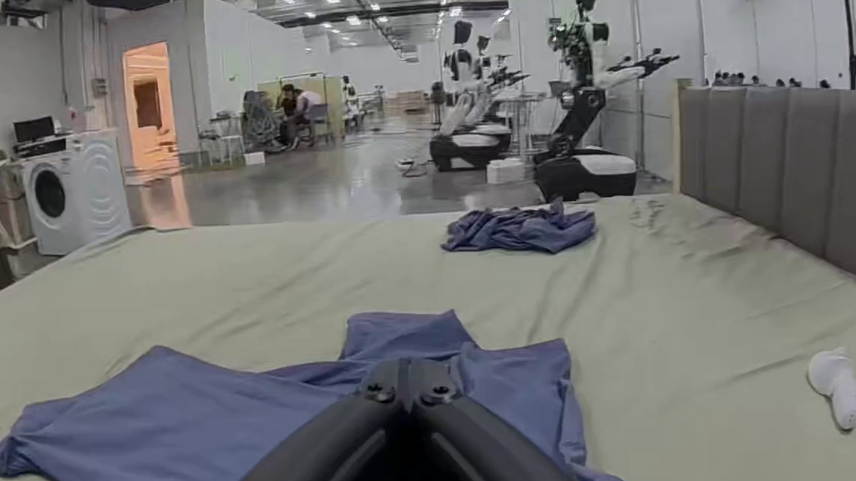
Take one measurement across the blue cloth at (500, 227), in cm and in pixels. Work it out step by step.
True size ≈ 34.7 cm
Edge pixels: (449, 227), (594, 227)
Size in pixels = 594 − 449 = 145 px
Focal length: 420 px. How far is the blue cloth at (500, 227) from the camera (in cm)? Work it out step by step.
Depth = focal length × true size ÷ size in pixels = 420 × 34.7 ÷ 145 = 100.5 cm
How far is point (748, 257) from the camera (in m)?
0.682
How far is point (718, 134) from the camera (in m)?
0.964
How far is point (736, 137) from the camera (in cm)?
89.3
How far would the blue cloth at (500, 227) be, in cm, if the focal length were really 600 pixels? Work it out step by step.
Depth = focal length × true size ÷ size in pixels = 600 × 34.7 ÷ 145 = 143.6 cm
